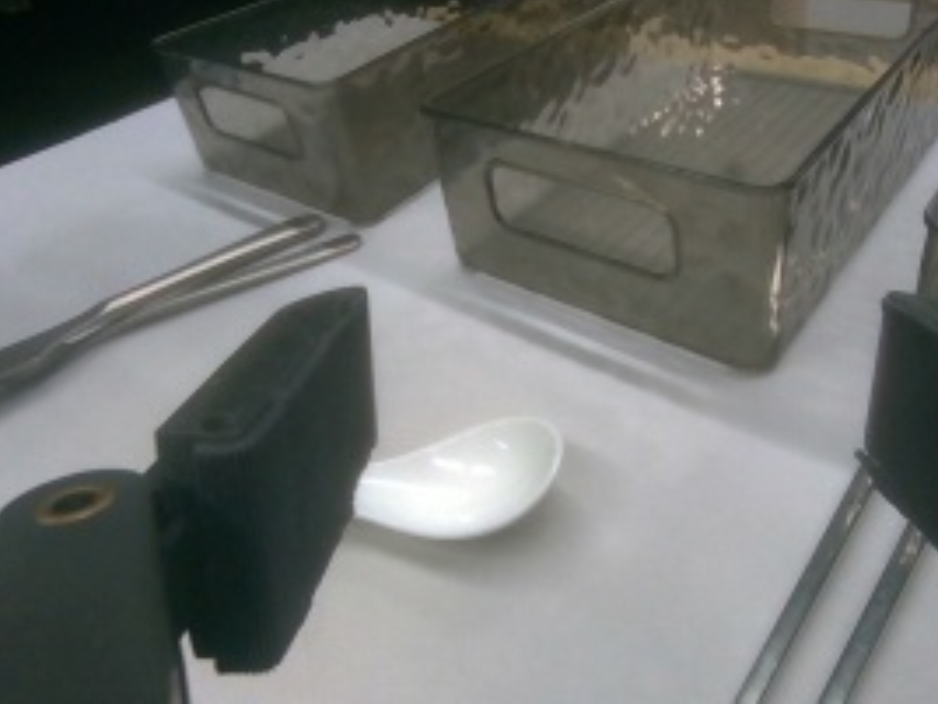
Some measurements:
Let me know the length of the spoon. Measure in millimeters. 61
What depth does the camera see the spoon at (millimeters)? 231
